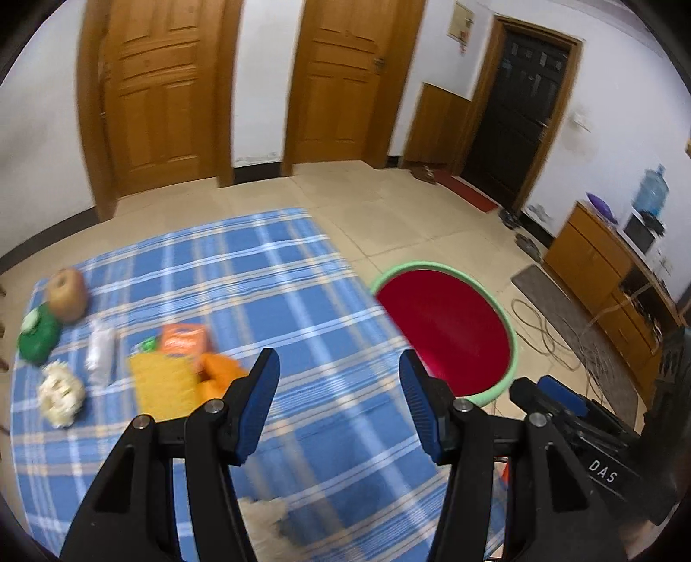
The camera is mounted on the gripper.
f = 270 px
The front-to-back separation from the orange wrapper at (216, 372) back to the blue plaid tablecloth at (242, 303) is 3.9 in.
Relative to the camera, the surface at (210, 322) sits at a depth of 10.5 in.
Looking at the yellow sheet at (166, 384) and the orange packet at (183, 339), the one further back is the orange packet.
